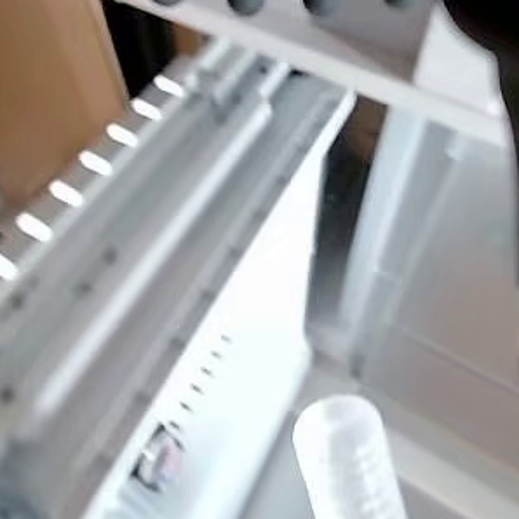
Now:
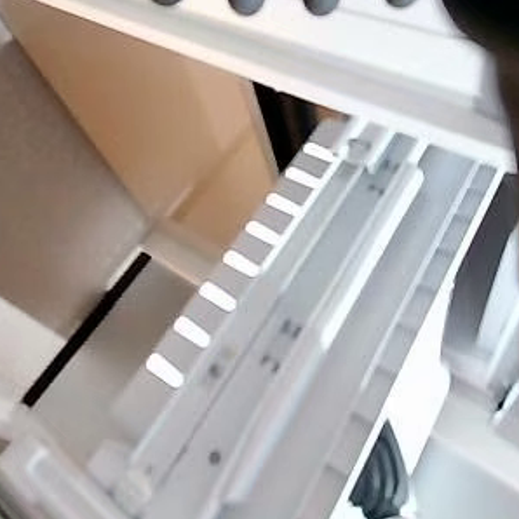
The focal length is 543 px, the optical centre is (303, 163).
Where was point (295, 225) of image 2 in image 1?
[130, 155]
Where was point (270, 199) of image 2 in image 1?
[110, 129]
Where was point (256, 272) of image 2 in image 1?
[81, 202]
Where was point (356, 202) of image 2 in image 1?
[200, 134]
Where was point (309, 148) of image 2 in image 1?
[159, 81]
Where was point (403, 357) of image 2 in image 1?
[227, 277]
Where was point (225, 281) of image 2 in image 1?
[45, 211]
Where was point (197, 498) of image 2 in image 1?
out of view
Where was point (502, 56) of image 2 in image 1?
on the gripper
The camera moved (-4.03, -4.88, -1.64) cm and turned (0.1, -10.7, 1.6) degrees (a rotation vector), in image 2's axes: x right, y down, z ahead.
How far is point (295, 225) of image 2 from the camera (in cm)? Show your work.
Match in image 1: (130, 155)
Lens distortion: small
Without the rotation = (130, 155) rotated by (-0.1, 10.7, -1.6) degrees = (236, 160)
Shift in y = 160 - 225 = -65 px
Pixels from centre = 160 - 163 = -3 px
Depth = (focal length × move down - pixels from centre × move ahead) / shift = (543 × (-4.88) - (-3) × (-1.64)) / (-65) = (-2649.84 - 4.92) / (-65) = -2654.76 / (-65) = 40.8 cm
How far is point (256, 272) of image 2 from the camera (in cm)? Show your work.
Match in image 1: (81, 202)
Lens distortion: small
Without the rotation = (81, 202) rotated by (-0.1, 10.7, -1.6) degrees = (193, 205)
Shift in y = 205 - 272 = -67 px
Pixels from centre = 205 - 163 = 42 px
Depth = (focal length × move down - pixels from centre × move ahead) / shift = (543 × (-4.88) - 42 × (-1.64)) / (-67) = (-2649.84 - (-68.88)) / (-67) = -2580.96 / (-67) = 38.5 cm
